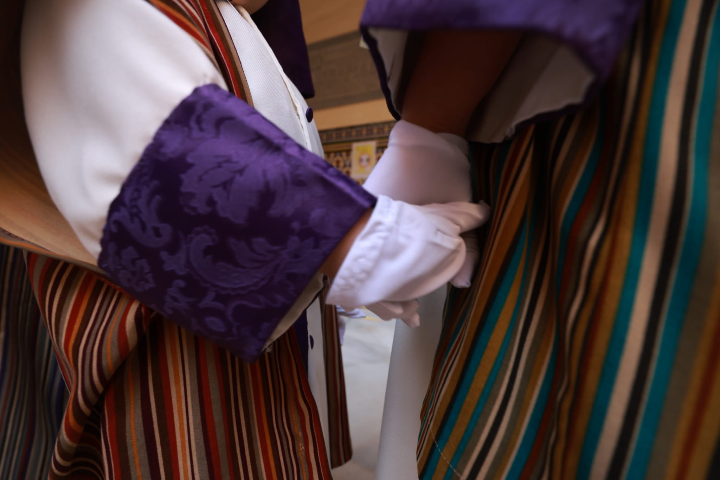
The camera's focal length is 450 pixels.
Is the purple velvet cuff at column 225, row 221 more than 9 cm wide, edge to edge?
yes
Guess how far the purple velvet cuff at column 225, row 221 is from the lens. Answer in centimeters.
Somewhere near 39.2 cm.
